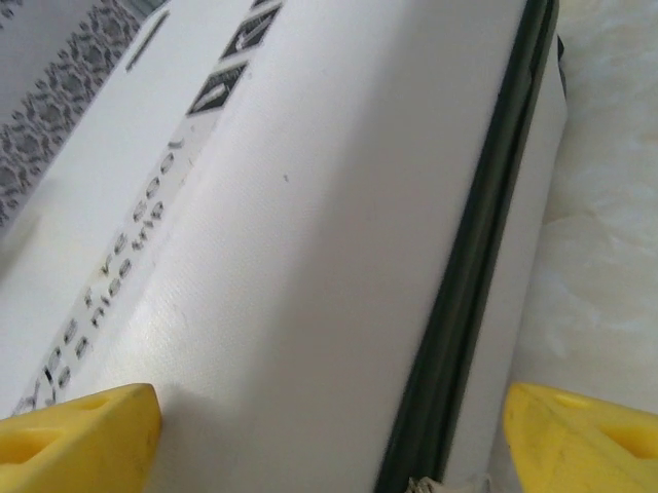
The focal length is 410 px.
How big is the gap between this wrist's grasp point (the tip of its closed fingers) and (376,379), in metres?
0.027

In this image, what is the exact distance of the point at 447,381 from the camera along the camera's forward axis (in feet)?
0.456

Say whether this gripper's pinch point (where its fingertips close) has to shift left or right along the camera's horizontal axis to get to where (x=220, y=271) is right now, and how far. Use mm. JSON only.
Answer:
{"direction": "left", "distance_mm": 29}

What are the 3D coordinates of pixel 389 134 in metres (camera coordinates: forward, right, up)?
(0.124, 0.018, 0.036)

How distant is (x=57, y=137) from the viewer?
637mm

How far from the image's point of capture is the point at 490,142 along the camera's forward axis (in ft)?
0.522

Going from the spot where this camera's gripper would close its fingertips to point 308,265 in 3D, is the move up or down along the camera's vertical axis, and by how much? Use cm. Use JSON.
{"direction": "up", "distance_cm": 3.1}

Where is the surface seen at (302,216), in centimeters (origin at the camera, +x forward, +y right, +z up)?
(10.9, -0.7, 0.9)

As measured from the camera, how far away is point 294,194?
4.36 inches

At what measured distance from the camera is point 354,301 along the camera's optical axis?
0.112 m

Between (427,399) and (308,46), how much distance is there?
117mm

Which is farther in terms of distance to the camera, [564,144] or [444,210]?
[564,144]

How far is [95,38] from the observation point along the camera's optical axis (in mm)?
651

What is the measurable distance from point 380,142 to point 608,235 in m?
0.198

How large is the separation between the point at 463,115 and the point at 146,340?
0.423 ft

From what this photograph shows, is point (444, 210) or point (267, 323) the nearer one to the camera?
point (267, 323)

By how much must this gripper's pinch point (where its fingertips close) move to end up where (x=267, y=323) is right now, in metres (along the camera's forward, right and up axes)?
(0.008, -0.016, 0.017)

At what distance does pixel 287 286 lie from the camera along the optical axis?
0.341 ft

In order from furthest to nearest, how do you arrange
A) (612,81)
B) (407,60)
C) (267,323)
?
(612,81) > (407,60) > (267,323)

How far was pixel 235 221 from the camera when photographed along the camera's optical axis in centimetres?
10.9

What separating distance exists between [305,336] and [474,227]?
3.14 inches

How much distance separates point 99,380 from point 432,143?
0.398ft

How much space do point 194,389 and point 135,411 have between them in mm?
15

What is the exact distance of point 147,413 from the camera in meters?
0.089

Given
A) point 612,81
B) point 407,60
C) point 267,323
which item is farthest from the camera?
point 612,81

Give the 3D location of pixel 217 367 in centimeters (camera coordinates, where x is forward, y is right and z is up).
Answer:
(9.7, -2.7, -2.8)
